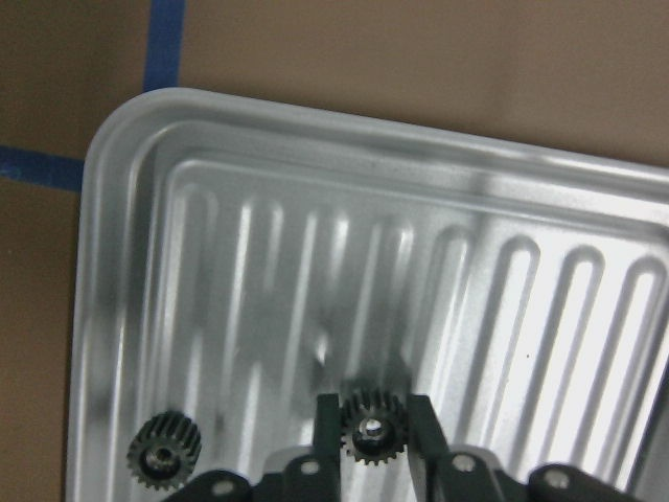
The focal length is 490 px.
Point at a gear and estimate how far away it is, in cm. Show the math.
Position in the image: (163, 452)
Opposite edges: (139, 431), (192, 470)
Span in pixels = sqrt((192 - 139)**2 + (470 - 431)**2) = 66 px
Physical span ~ 2.1 cm
Distance = focal length * physical span / span in pixels = 490 * 2.1 / 66 = 15.6 cm
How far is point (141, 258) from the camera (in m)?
0.15
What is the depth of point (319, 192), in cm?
14.8
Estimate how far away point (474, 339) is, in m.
0.16
